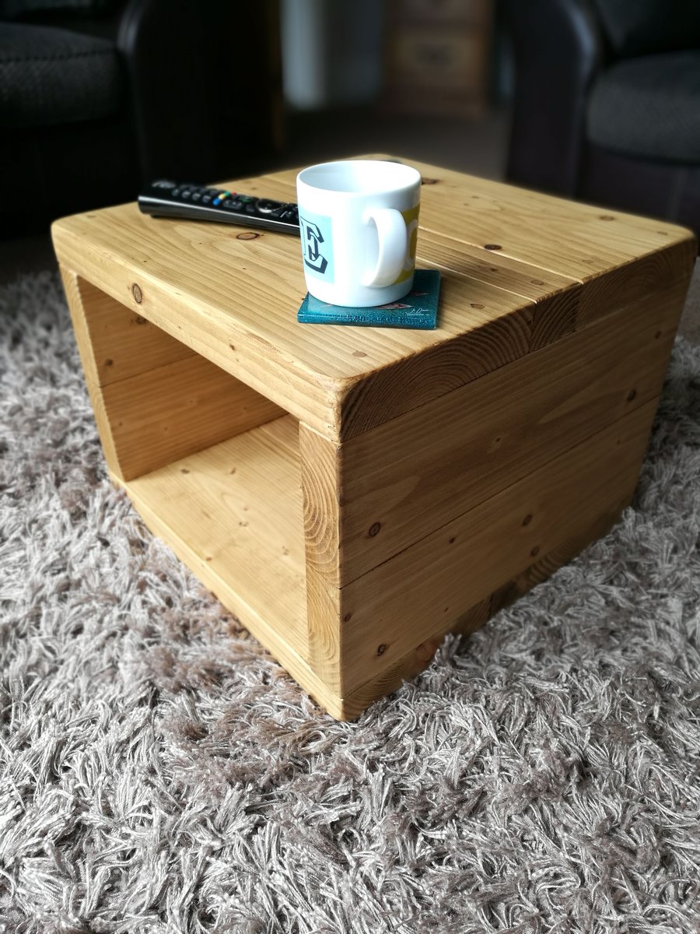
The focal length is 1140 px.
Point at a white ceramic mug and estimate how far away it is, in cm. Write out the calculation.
Location: (358, 229)
Opposite edges: (358, 159), (358, 307)
Size in the image = 307 - 159 = 148 px
Real size: about 9.5 cm
Distance from the camera = focal length * real size / size in the image = 1140 * 9.5 / 148 = 73.2 cm
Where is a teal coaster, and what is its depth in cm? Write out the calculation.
Location: (383, 314)
Opposite edges: (297, 319), (437, 300)
Size in the image = sqrt((437 - 297)^2 + (319 - 300)^2) = 141 px
Real size: about 9.3 cm
Distance from the camera = focal length * real size / size in the image = 1140 * 9.3 / 141 = 75.2 cm
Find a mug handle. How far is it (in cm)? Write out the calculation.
Location: (387, 246)
Opposite edges: (386, 285), (389, 207)
Size in the image = sqrt((389 - 386)^2 + (285 - 207)^2) = 78 px
Real size: about 4.9 cm
Distance from the camera = focal length * real size / size in the image = 1140 * 4.9 / 78 = 71.6 cm
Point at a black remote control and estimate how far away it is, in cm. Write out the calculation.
Location: (218, 206)
Opposite edges: (140, 195), (297, 218)
Size in the image = sqrt((297 - 140)^2 + (218 - 195)^2) = 159 px
Real size: about 12.9 cm
Distance from the camera = focal length * real size / size in the image = 1140 * 12.9 / 159 = 92.5 cm
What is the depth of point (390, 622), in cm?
83.3
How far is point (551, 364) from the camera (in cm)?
83.0
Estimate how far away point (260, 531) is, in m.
1.01
